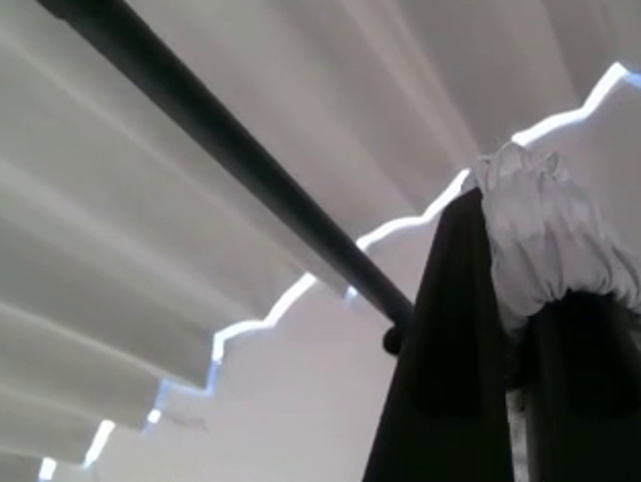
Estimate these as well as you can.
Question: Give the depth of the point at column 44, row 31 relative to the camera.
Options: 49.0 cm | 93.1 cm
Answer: 93.1 cm

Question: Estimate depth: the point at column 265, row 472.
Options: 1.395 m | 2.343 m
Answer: 1.395 m

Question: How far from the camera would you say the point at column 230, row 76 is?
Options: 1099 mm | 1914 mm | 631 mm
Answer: 1099 mm

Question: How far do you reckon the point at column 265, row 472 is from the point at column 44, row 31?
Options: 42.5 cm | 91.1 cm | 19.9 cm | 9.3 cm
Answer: 91.1 cm

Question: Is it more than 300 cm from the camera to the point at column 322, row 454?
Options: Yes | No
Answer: No

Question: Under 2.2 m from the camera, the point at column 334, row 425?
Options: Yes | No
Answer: Yes

